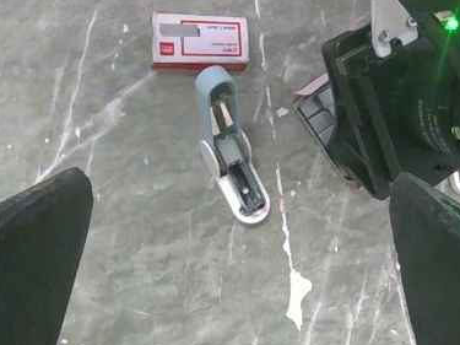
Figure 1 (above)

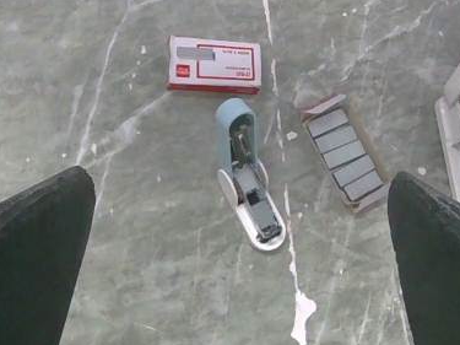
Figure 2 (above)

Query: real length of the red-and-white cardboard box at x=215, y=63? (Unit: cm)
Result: About 6.7 cm
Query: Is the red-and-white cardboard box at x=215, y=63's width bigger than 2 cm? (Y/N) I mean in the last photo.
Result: Y
